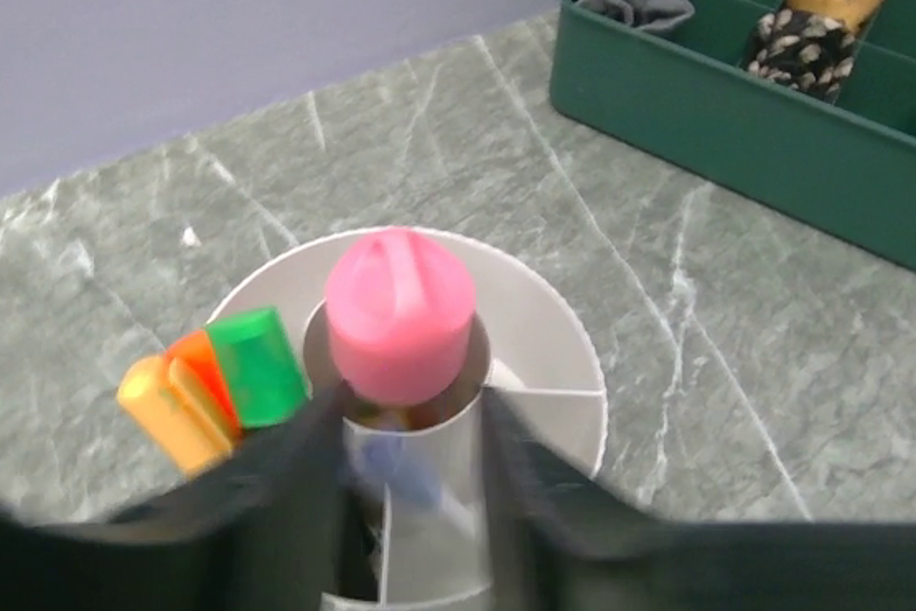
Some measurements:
[request] What's the depth of the white bowl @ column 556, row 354 in this frame?
[reply] about 25.4 cm
[request] Checking alignment with the white bowl: does the arm go left or right?
[reply] right
[request] Find the left/right offset of the orange highlighter @ column 177, row 405 relative to the tips of the gripper.
[reply] 7.1 cm left
[request] Along the gripper's pointing direction, how far is the fingertip plane from the orange highlighter @ column 177, row 405?
[reply] about 1.9 cm
[request] Relative to the gripper, is the bright green highlighter @ column 256, row 364 on the left? Answer yes or no.
[reply] yes
[request] In the left-right direction, how far is the pink-capped bottle from the fingers?
[reply] 0.4 cm left
